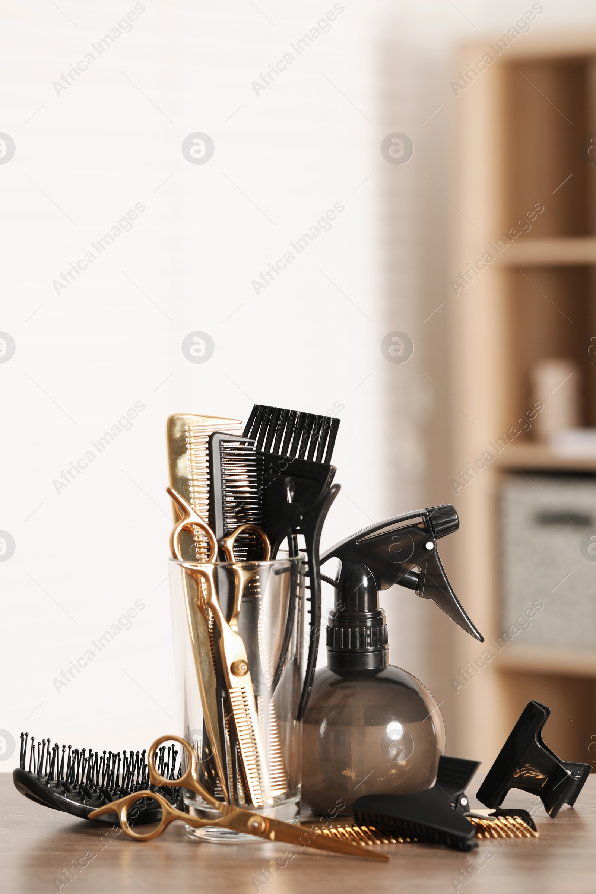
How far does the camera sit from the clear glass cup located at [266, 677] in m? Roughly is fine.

0.71 meters

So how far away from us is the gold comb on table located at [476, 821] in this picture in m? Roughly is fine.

0.72 meters

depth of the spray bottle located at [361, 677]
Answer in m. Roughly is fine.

0.74 meters

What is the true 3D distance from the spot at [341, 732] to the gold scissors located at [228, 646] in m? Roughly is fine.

0.08 meters

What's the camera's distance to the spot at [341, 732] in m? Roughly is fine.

0.73 meters

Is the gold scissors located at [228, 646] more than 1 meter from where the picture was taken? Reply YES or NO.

NO

